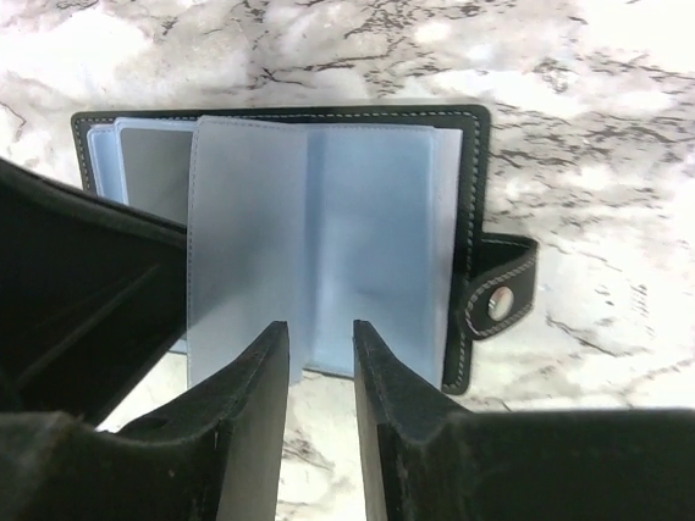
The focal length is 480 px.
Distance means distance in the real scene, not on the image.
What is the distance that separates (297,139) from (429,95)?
4.5 cm

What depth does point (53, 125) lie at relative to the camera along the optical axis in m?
0.198

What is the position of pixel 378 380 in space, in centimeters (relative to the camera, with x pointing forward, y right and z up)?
(9.5, 0.6, -2.4)

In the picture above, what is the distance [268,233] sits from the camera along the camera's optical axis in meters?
0.163

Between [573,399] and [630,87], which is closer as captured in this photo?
[630,87]

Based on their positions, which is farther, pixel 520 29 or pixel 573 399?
pixel 573 399

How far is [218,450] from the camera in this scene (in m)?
0.064

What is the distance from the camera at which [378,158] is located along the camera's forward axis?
0.498ft

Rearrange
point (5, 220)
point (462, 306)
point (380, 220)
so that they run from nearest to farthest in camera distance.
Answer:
point (5, 220) → point (462, 306) → point (380, 220)

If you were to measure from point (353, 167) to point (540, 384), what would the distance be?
0.104m

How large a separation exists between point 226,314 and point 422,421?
0.101 meters

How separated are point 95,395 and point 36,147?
0.453 feet

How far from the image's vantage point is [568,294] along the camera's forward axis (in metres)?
0.162

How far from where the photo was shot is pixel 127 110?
186 mm

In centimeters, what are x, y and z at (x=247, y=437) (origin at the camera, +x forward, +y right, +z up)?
(8.3, -1.8, -3.1)

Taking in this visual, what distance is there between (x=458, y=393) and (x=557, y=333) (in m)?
0.042

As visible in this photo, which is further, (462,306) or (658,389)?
(658,389)

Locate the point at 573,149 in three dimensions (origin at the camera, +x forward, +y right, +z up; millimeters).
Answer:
(148, 69, 34)

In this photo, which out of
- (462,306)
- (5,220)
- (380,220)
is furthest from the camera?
(380,220)

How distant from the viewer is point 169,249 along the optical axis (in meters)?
0.137

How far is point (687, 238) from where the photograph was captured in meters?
0.147

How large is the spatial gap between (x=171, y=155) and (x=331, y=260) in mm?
69

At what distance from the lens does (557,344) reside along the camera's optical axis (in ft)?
0.554
